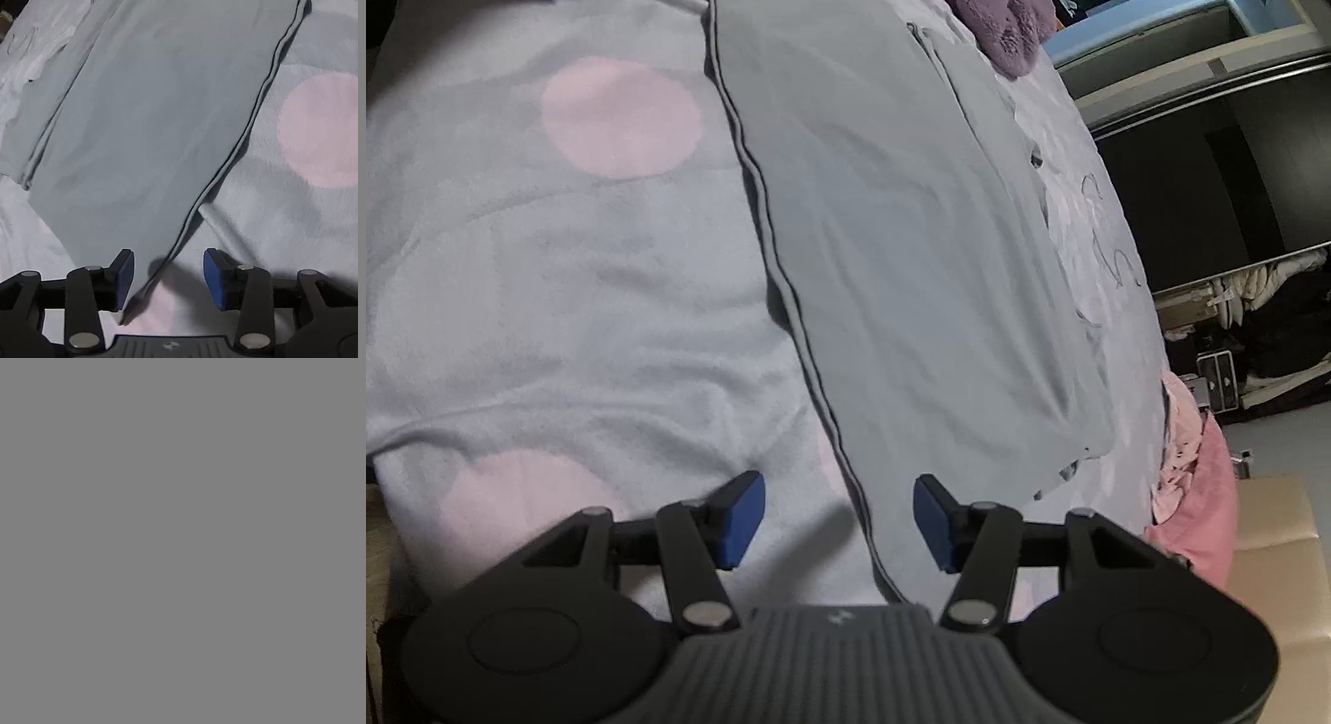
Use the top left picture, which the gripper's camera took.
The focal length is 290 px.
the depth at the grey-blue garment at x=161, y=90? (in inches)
The depth is 9.2 inches.
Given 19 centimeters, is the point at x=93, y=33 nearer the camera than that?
No
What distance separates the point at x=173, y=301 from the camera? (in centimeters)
Depth: 17.3 centimeters.
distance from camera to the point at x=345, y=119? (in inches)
5.8 inches or so.
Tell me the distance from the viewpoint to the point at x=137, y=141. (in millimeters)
232 millimeters or so.
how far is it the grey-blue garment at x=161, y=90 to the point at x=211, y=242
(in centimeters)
Approximately 13.2 centimeters.
